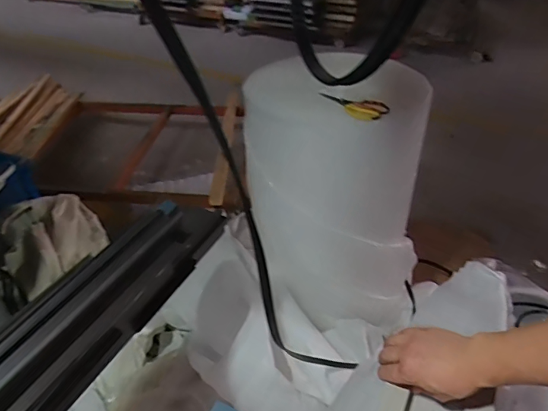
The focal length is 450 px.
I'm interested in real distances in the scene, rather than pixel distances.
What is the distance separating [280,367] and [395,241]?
0.536 m

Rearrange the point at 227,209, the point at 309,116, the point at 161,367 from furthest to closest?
the point at 227,209
the point at 161,367
the point at 309,116

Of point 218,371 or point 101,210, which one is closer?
point 218,371

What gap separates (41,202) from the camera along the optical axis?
1.676 meters

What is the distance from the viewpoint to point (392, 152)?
1.255 metres

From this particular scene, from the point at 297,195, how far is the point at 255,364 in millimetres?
491

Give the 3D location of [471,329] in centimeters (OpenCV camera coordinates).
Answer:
(37.7, 23.8, 85.1)

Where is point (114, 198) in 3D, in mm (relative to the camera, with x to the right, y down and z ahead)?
(-846, -36, 2361)

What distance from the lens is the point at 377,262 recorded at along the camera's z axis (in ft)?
4.695

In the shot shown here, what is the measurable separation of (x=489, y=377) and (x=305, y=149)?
82.4 cm

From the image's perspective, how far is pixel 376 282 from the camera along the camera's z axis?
4.865 ft

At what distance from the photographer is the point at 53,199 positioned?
1.702 m

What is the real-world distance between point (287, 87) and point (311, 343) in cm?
72.2

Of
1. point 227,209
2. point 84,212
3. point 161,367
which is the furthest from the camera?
point 227,209

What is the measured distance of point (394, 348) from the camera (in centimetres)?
63.4

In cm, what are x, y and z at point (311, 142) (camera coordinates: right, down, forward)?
(10.4, -17.4, 123.5)

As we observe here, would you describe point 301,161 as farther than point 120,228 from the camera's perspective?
No

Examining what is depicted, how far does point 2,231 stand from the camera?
1587 millimetres

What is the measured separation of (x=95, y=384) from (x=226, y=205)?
1.170 m

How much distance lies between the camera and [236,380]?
116.5 centimetres

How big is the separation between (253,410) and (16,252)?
0.951m

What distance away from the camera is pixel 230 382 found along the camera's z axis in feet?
3.841

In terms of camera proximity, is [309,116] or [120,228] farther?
[120,228]
